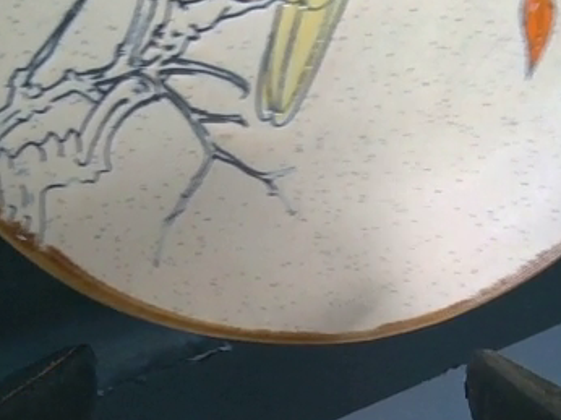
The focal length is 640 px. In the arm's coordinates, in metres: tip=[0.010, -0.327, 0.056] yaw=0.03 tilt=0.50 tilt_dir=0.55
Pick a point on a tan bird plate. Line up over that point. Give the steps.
Tan bird plate: pixel (268, 115)
Spot straight below the gripper: (263, 339)
Offset right in the picture ≈ 0.009 m
Offset up in the picture ≈ 0.050 m
Picture right, in the arm's axes = (cos(yaw), sin(yaw)) = (cos(0.03), sin(0.03)) = (1.000, 0.030)
Picture up, in the arm's axes = (-sin(yaw), cos(yaw)) = (-0.030, 1.000)
Move = offset right · picture right + offset up · picture up = 0.009 · (1.000, 0.030) + 0.050 · (-0.030, 1.000) = (0.007, 0.050) m
Goal = tip + move = (0.010, -0.327) + (0.007, 0.050) = (0.017, -0.277) m
Length of the move = √(0.007² + 0.050²) = 0.050 m
Lined up before moving (within 0.02 m)? 0.050 ≥ 0.02, so no
